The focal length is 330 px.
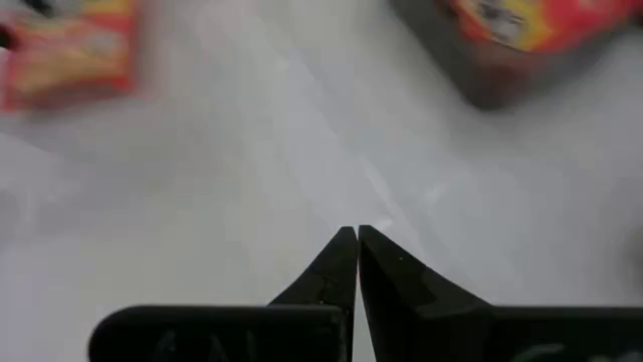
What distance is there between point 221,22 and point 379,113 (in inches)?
7.39

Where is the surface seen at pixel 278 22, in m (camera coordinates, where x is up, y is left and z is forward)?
(0.151, 0.042, 0.307)

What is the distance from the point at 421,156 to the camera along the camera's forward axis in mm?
243

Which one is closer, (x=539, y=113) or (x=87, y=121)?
(x=539, y=113)

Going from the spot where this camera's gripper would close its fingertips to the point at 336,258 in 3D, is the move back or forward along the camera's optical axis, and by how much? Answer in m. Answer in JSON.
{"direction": "back", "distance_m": 0.031}

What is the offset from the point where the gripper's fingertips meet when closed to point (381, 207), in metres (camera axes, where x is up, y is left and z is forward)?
(0.000, -0.032, 0.128)

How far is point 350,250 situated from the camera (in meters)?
0.08

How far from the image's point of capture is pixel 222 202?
262 millimetres

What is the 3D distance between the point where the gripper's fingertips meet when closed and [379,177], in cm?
14.1

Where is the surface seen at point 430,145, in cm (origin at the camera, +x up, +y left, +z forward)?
(2.8, -8.1, 24.4)

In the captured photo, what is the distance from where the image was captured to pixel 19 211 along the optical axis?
11.72 inches

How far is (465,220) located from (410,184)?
45 millimetres

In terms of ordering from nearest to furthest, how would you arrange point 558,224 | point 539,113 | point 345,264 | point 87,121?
point 345,264 < point 558,224 < point 539,113 < point 87,121

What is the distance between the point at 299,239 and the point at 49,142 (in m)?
0.27

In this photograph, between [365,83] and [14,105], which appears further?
[14,105]

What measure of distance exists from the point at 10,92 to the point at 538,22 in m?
0.45

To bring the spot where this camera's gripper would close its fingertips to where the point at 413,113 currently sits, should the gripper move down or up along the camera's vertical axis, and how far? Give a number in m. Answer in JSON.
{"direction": "up", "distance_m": 0.072}

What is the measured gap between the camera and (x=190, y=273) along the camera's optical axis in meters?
0.25

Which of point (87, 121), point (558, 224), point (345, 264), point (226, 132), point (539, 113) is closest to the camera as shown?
point (345, 264)

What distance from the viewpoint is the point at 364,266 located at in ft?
0.29

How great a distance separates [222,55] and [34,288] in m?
0.26

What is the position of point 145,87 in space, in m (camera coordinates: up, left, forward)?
(0.091, 0.172, 0.314)

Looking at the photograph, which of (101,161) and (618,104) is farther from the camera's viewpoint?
(101,161)

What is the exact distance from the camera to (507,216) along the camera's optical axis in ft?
0.72

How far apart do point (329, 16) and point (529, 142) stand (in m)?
0.20

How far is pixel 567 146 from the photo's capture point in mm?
226

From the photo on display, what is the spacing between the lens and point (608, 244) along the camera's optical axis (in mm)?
203
